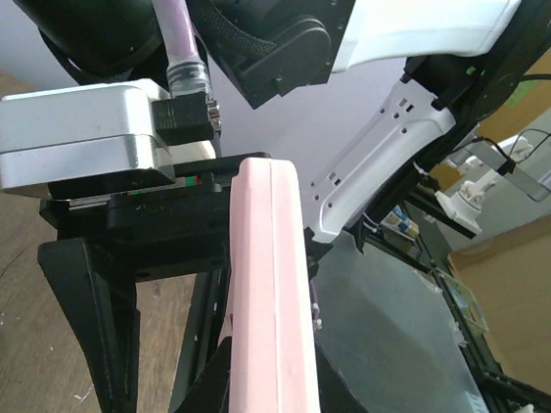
If you measured straight from the spot at pixel <414, 412> to the spot at pixel <76, 268> with a ruler, what would you get? (in centimeters) Just the number. -> 56.3
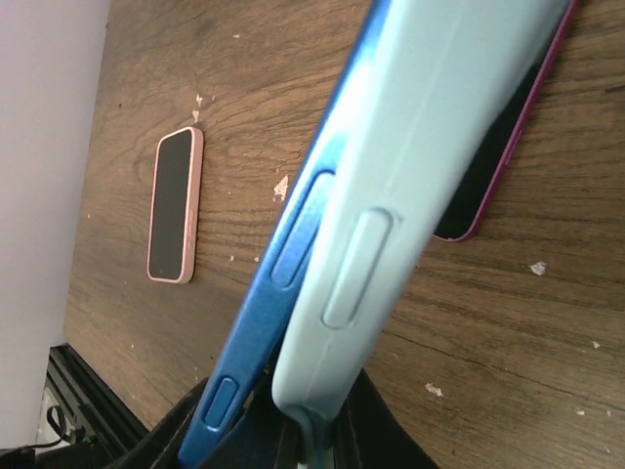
If you measured straight from the spot at pixel <498, 323> to the spot at pixel <315, 91> with a ruler, what would you get? (in centimeters) Just the number. -> 19.0
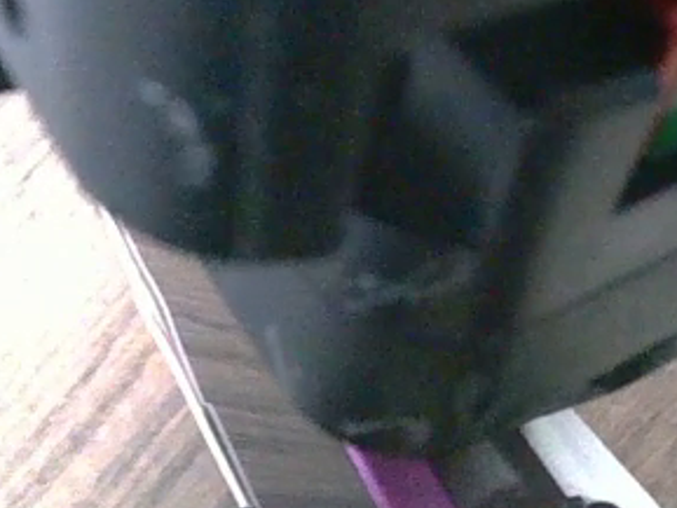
If you measured straight from the spot at pixel <518, 476> to the spot at pixel <26, 125> with a ruler, what would you get? (in centimeters) Just the number. -> 18.6
